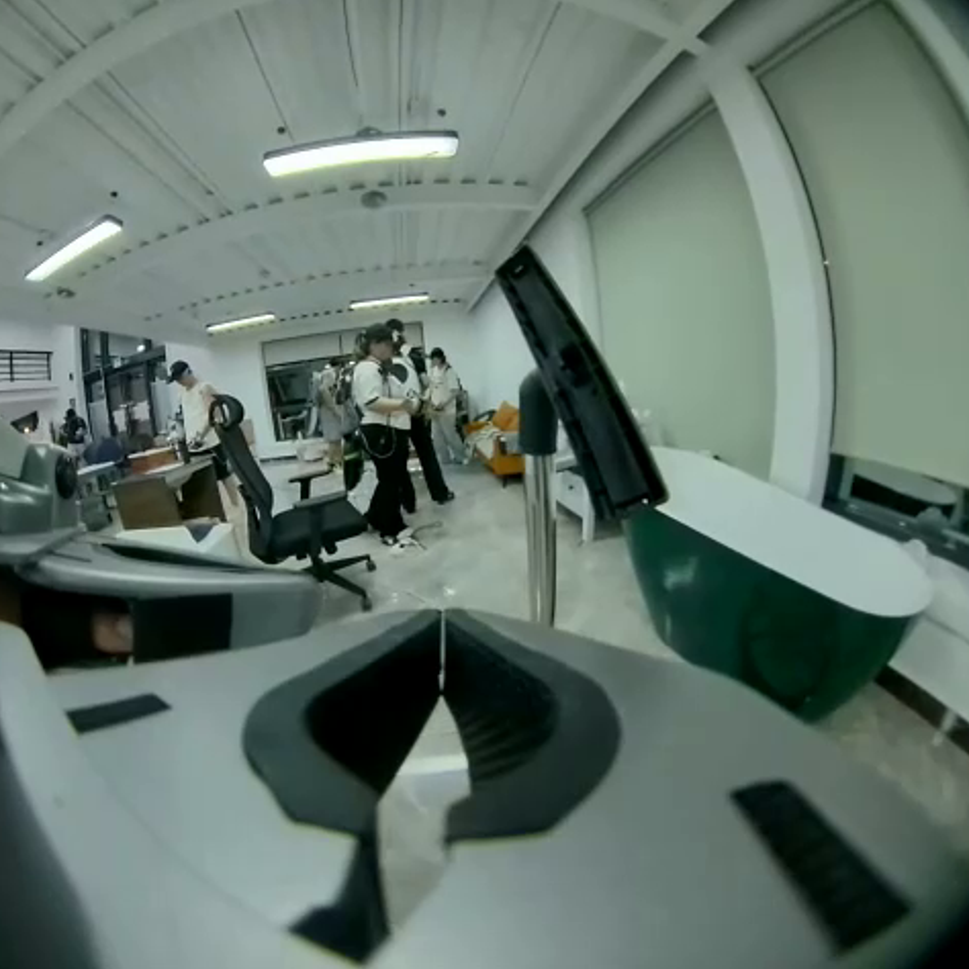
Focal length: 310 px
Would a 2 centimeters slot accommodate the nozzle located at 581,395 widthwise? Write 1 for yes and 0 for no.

0

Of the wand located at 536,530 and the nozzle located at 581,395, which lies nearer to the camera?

nozzle

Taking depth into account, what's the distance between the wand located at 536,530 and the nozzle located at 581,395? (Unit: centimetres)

14.9

